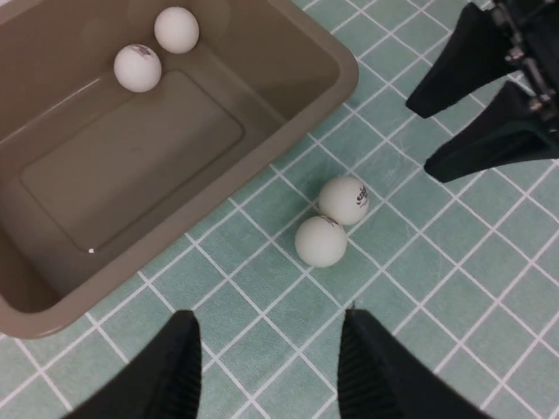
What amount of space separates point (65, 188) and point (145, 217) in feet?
0.229

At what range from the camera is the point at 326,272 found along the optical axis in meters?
0.413

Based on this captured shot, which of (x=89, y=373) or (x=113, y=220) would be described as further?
(x=113, y=220)

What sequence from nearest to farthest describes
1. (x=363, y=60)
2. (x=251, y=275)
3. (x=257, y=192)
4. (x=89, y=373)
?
1. (x=89, y=373)
2. (x=251, y=275)
3. (x=257, y=192)
4. (x=363, y=60)

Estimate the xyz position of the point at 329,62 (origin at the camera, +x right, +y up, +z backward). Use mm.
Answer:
(37, 109, -392)

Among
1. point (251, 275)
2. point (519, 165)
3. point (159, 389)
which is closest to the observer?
point (159, 389)

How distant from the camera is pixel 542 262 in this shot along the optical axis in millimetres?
433

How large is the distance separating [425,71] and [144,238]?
0.331m

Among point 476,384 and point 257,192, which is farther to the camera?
point 257,192

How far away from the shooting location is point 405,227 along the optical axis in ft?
1.429

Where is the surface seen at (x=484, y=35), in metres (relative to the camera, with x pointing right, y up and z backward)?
(0.114, 0.097, -0.301)

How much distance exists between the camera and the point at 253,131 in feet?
1.493

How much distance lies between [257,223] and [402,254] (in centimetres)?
11.9

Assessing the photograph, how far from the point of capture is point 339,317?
0.398 m

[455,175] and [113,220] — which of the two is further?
[113,220]

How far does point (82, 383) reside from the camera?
363mm

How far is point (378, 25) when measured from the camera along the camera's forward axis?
0.532 meters

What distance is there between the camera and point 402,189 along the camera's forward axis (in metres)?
0.451

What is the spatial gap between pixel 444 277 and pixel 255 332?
15.6 cm

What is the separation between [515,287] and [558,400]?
0.086 meters

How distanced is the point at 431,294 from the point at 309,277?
96 mm

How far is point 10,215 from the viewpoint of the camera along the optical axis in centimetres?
40.4

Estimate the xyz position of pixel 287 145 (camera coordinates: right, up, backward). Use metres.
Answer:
(0.005, 0.043, -0.355)
